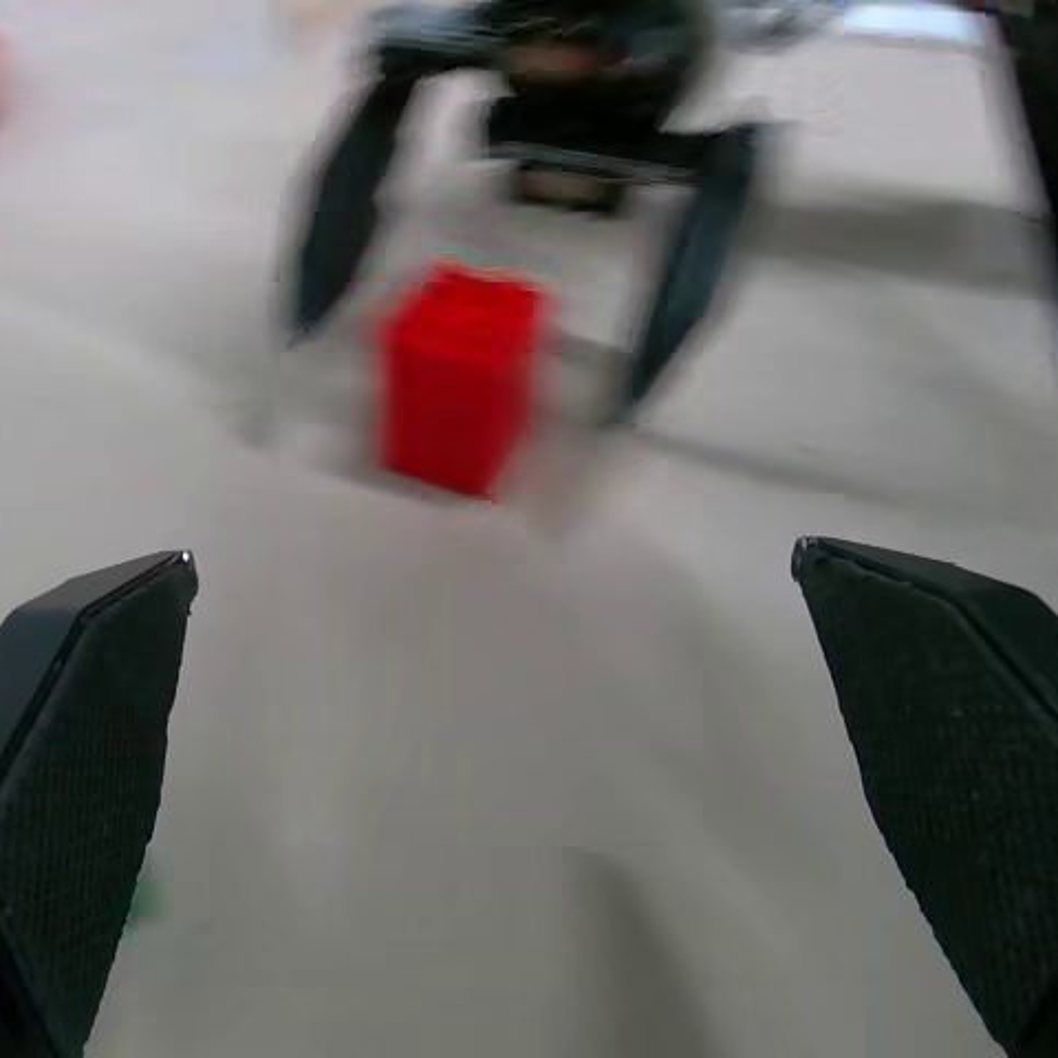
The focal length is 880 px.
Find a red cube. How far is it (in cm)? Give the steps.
Location: (461, 336)
Endpoints: (443, 487), (469, 272)
Apparent size = √((469 - 443)² + (487 - 272)²) = 217 px
Physical size ≈ 4.8 cm
Depth = focal length × physical size / apparent size = 880 × 4.8 / 217 = 19.5 cm
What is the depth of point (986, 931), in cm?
6.8
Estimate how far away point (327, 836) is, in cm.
13.5
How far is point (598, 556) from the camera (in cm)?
18.9
